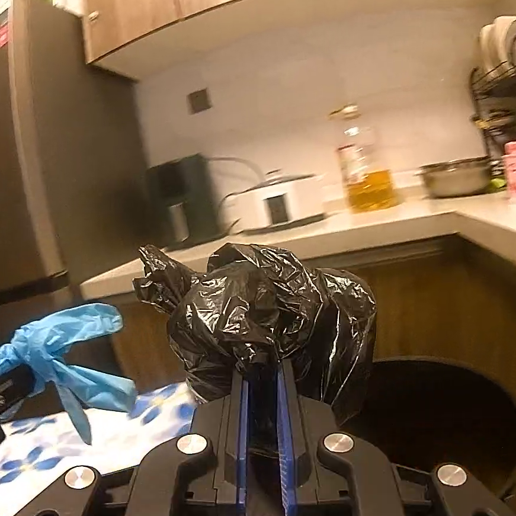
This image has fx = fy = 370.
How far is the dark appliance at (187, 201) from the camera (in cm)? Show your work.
Actual size ≈ 21.8 cm
Endpoints: (153, 209), (216, 195)
Apparent size = √((216 − 153)² + (209 − 195)²) = 65 px
Depth = focal length × actual size / apparent size = 370 × 21.8 / 65 = 124.1 cm
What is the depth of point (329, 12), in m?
1.023
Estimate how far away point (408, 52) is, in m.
1.082
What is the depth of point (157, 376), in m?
1.002
